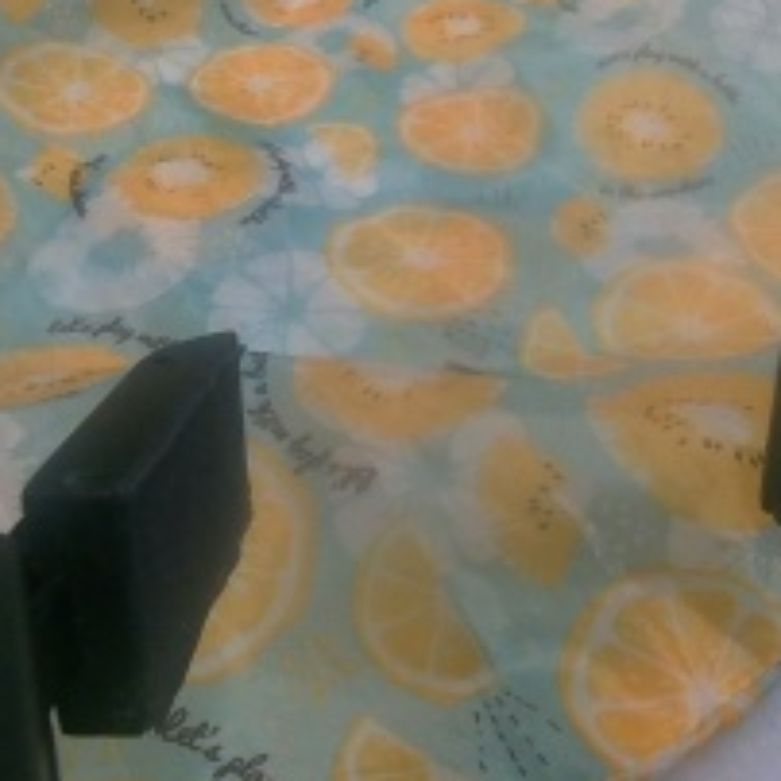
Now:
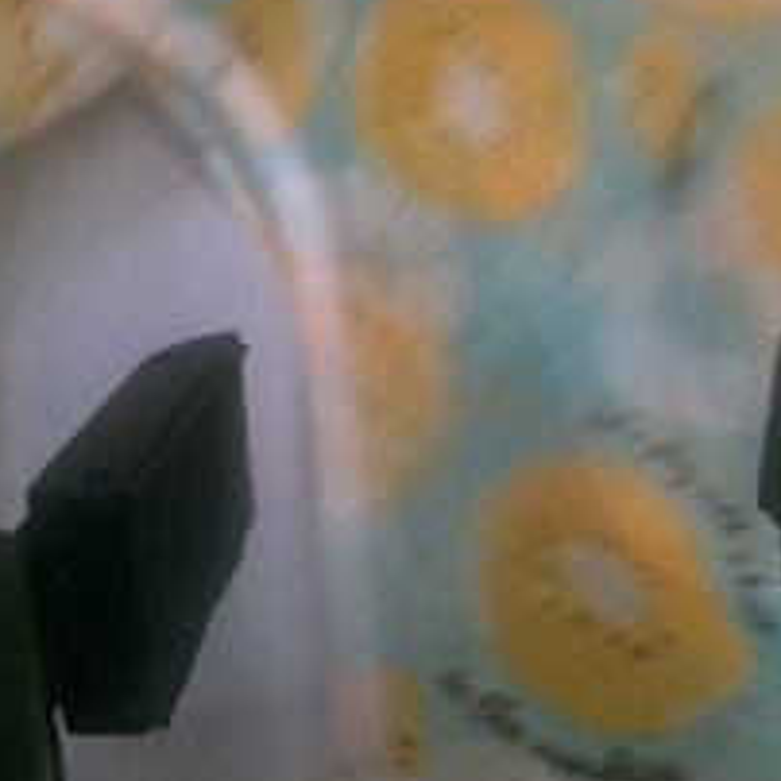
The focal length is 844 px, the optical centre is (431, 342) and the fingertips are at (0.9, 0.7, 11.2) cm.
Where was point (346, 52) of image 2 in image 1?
out of view
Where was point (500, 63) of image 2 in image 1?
out of view
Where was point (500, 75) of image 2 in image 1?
out of view
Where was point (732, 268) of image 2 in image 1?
[125, 226]
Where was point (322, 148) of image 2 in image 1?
out of view
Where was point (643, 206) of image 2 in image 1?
[63, 222]
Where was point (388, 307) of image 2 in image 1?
out of view
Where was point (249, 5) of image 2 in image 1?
out of view
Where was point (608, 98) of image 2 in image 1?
[23, 180]
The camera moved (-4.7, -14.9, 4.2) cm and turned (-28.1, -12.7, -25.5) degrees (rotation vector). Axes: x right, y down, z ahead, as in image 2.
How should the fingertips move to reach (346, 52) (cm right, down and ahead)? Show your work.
Match in image 1: out of view, so can't triangulate
Depth ≈ 15.8 cm
Right of the camera = (x − centre x) × depth / focal length = (346 − 431) × 15.8 / 844 = -1.6 cm
Down from the camera = (y − centre y) × depth / focal length = (52 − 342) × 15.8 / 844 = -5.4 cm
From the fingertips = (right, down, depth) − fingertips = (-1.6, -5.4, 15.8) − (0.9, 0.7, 11.2) = (-2.5, -6.1, 4.6) cm
Is that point where the fingertips would close? no
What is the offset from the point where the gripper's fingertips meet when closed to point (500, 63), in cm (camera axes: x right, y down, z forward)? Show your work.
Match in image 1: out of view, so can't triangulate
Depth ≈ 16.0 cm
Right of the camera = (x − centre x) × depth / focal length = (500 − 431) × 16.0 / 844 = 1.3 cm
Down from the camera = (y − centre y) × depth / focal length = (63 − 342) × 16.0 / 844 = -5.3 cm
From the fingertips = (right, down, depth) − fingertips = (1.3, -5.3, 16.0) − (0.9, 0.7, 11.2) = (0.4, -6.0, 4.8) cm
Is that point where the fingertips would close? no
